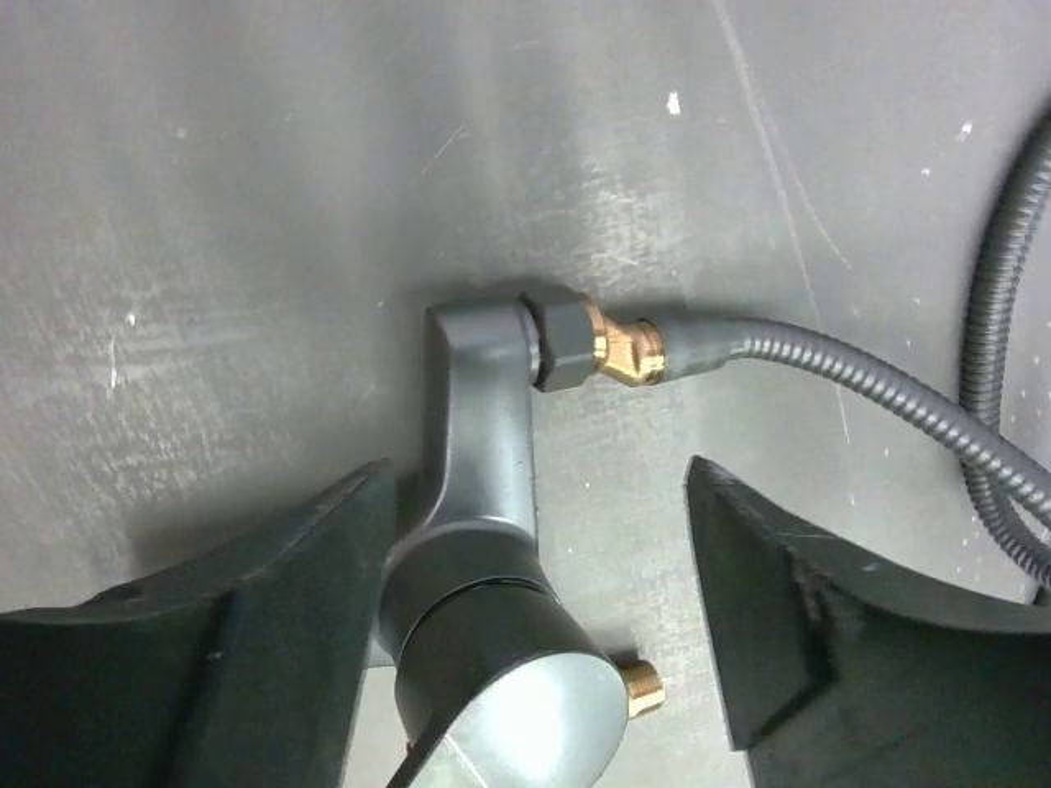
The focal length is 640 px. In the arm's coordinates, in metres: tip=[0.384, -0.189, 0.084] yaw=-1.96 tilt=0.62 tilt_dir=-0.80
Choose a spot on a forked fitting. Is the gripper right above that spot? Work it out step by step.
Forked fitting: at (485, 444)
Going straight down, the gripper lands at: (504, 425)
Gap right in the picture ≈ -0.007 m
Gap up in the picture ≈ -0.005 m
Picture right, in the arm's axes = (cos(yaw), sin(yaw)) = (cos(-1.96), sin(-1.96)) = (-0.379, -0.925)
Picture up, in the arm's axes = (-sin(yaw), cos(yaw)) = (0.925, -0.379)
Move = gap right × picture right + gap up × picture up = -0.007 × (-0.379, -0.925) + (-0.005) × (0.925, -0.379) = (-0.002, 0.008) m
New position = tip + move = (0.384, -0.189) + (-0.002, 0.008) = (0.382, -0.181) m
Length of the move = √((-0.002)² + 0.008²) = 0.008 m
Lined up (within 0.02 m)? 0.008 < 0.02, so yes
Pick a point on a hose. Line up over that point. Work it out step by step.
Hose: at (821, 365)
Going straight down, the gripper lands at: (504, 425)
Gap right in the picture ≈ 0.112 m
Gap up in the picture ≈ 0.006 m
Picture right, in the arm's axes = (cos(yaw), sin(yaw)) = (cos(-1.96), sin(-1.96)) = (-0.379, -0.925)
Picture up, in the arm's axes = (-sin(yaw), cos(yaw)) = (0.925, -0.379)
Move = gap right × picture right + gap up × picture up = 0.112 × (-0.379, -0.925) + 0.006 × (0.925, -0.379) = (-0.037, -0.106) m
New position = tip + move = (0.384, -0.189) + (-0.037, -0.106) = (0.347, -0.295) m
Length of the move = √((-0.037)² + (-0.106)²) = 0.112 m
Lined up already (within 0.02 m)? 0.112 ≥ 0.02, so no
